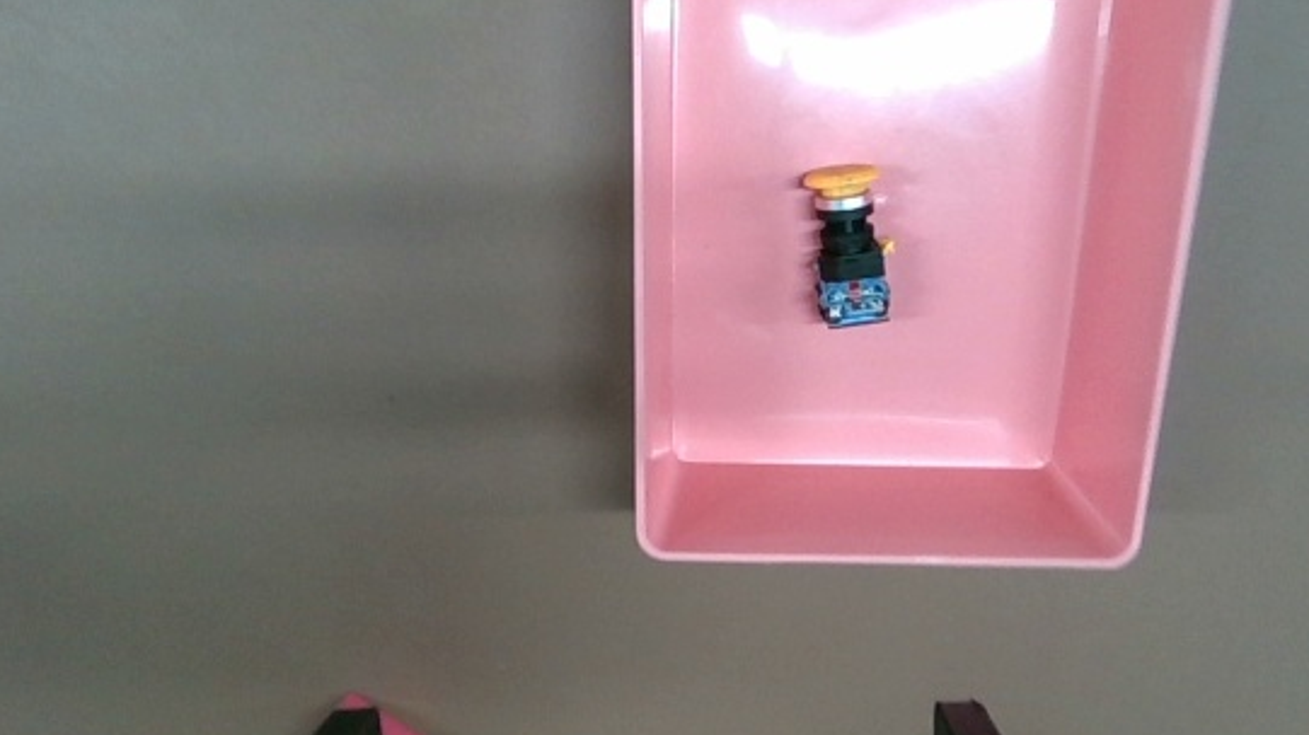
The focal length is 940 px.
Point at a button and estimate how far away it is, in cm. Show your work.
Position in the image: (845, 245)
Edge pixels: (839, 168), (860, 323)
Size in pixels = √((860 - 839)² + (323 - 168)²) = 156 px
True size ≈ 8.0 cm
Distance = focal length · true size / size in pixels = 940 · 8.0 / 156 = 48.2 cm
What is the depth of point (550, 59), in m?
0.48
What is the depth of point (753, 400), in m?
0.53
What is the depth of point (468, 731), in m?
0.59
